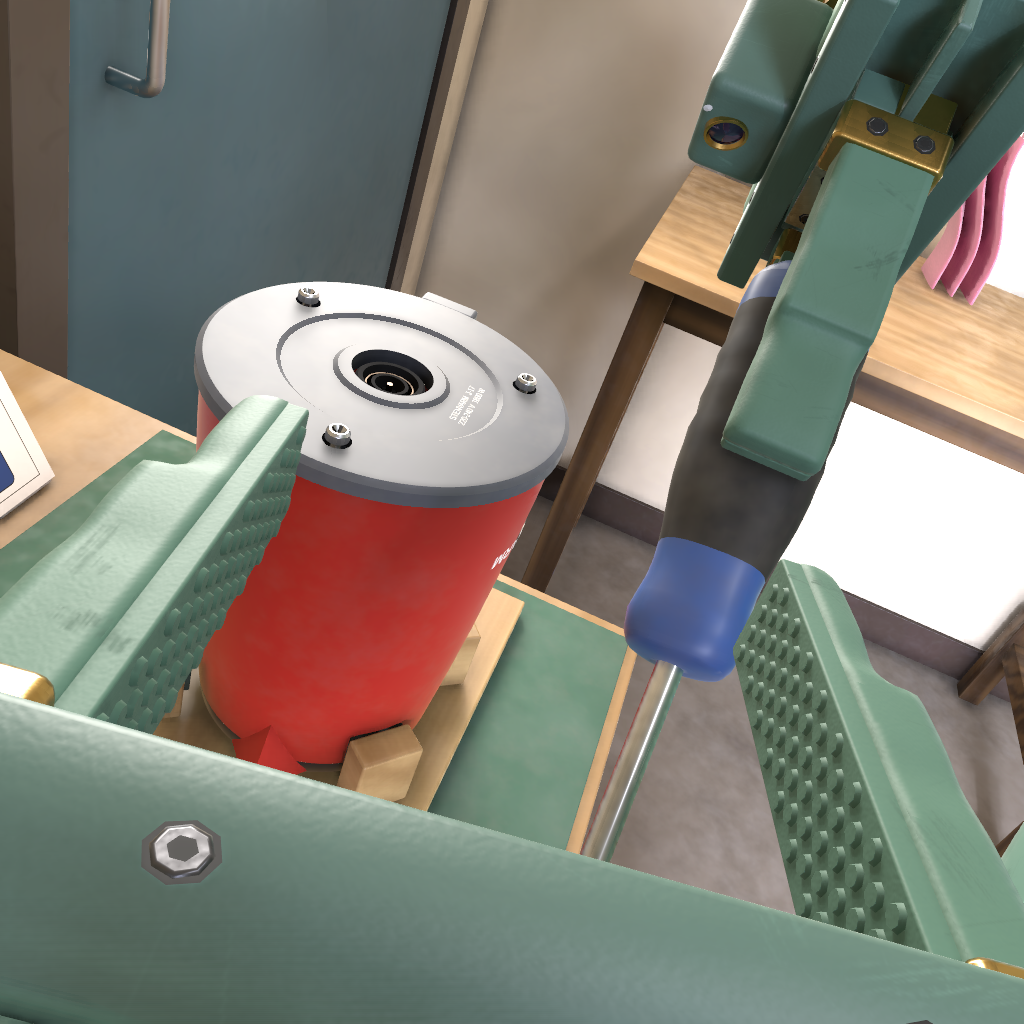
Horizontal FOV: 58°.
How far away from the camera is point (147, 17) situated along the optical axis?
29.51 inches

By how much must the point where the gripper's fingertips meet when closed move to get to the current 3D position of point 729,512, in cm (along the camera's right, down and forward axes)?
(4.3, -0.4, 4.4)

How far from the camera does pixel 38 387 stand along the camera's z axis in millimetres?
650

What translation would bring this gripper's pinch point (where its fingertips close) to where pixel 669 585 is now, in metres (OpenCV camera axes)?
(0.030, 0.012, 0.042)

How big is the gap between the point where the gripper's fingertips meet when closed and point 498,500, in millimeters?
200

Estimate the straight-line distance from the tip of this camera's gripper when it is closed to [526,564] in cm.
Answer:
178.8

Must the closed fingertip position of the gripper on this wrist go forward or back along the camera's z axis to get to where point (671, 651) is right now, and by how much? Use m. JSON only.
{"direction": "forward", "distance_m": 0.039}

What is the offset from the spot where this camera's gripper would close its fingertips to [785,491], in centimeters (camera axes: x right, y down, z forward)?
(5.5, -0.8, 4.5)

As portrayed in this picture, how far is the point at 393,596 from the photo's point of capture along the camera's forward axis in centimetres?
37.0

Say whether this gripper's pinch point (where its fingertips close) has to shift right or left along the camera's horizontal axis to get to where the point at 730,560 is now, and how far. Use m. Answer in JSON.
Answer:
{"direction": "right", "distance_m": 0.043}

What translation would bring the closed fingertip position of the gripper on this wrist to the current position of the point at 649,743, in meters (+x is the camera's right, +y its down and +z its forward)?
(0.025, 0.044, 0.039)

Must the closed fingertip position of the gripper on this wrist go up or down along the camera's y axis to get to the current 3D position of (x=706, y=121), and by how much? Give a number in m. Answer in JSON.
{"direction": "up", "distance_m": 0.104}

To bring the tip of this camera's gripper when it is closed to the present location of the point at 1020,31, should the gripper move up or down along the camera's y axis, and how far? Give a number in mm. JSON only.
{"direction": "up", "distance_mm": 103}

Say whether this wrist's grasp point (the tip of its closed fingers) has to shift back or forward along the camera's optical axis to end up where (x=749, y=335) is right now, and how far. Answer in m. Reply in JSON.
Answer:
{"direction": "forward", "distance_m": 0.058}

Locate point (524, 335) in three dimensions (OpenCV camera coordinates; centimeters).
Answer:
(2.6, -37.3, 195.8)

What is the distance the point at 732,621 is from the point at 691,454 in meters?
0.04

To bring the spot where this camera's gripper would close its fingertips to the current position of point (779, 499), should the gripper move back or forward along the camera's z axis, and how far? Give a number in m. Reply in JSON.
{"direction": "forward", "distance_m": 0.044}

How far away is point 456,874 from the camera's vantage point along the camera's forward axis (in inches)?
2.41

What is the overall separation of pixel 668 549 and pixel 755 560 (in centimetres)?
1.8

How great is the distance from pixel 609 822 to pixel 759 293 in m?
0.12
